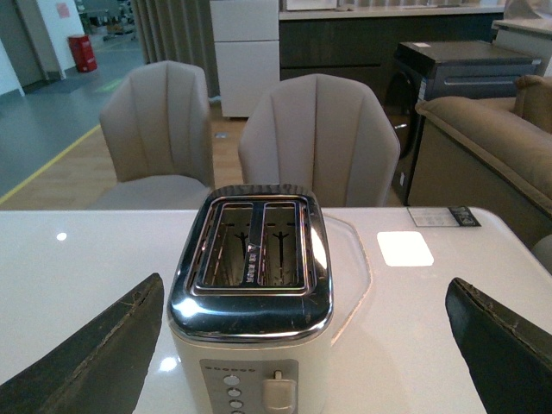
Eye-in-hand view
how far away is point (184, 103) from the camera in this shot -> 52.7 inches
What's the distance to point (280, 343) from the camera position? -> 10.9 inches
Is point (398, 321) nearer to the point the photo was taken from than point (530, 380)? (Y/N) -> N
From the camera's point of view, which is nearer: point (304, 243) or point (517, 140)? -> Point (304, 243)
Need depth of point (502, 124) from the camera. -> 49.4 inches
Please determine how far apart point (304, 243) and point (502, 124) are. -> 49.0 inches
